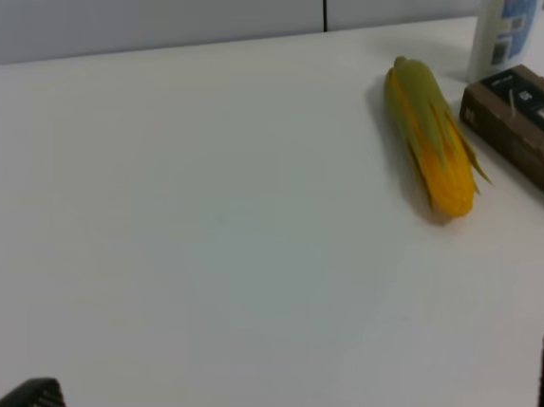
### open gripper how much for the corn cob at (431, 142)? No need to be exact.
5 centimetres

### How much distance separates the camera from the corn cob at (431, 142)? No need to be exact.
51 centimetres

